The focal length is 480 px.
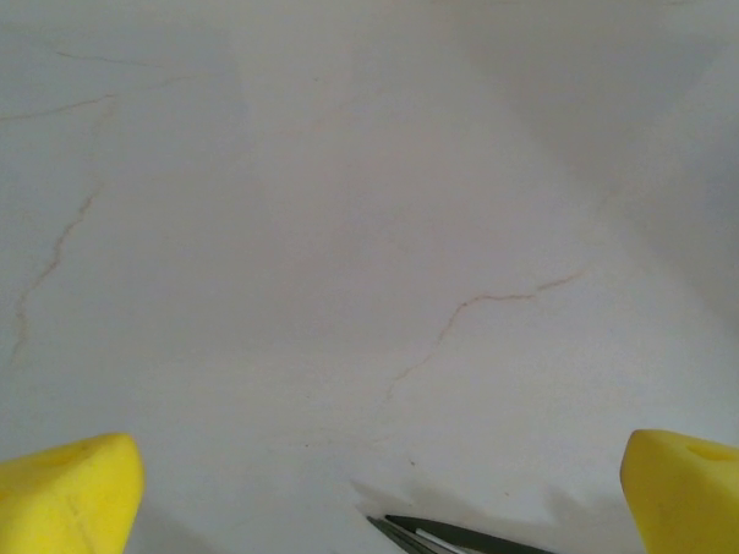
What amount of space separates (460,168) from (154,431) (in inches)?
8.43

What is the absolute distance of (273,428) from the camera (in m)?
0.225

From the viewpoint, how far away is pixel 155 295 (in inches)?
9.59

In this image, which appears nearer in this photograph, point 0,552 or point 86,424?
point 0,552

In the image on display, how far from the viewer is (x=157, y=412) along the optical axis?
0.223 m

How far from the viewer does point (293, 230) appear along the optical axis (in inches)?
10.32

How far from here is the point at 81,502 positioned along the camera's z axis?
0.077m

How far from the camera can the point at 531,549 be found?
0.693 ft

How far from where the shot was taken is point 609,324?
0.256 metres

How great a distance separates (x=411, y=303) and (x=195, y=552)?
0.491 feet

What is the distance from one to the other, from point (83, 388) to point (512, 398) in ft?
0.675

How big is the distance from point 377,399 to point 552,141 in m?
0.192

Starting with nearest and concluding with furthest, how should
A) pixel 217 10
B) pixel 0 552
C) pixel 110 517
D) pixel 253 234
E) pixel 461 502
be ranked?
1. pixel 0 552
2. pixel 110 517
3. pixel 461 502
4. pixel 253 234
5. pixel 217 10

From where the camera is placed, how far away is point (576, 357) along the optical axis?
0.248 m

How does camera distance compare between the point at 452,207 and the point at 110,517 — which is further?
the point at 452,207

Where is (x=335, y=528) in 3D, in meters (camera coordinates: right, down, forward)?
(-0.015, 0.111, 0.211)

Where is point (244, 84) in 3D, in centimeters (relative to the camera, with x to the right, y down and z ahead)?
(-7.7, -11.8, 29.6)

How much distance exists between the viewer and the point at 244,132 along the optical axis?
0.928 ft

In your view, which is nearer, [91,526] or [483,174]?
[91,526]

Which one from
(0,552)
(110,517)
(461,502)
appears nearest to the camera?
(0,552)

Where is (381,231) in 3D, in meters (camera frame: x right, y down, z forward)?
(0.006, -0.025, 0.266)

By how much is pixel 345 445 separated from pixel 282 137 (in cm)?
17.6

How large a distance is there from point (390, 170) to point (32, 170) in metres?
0.199
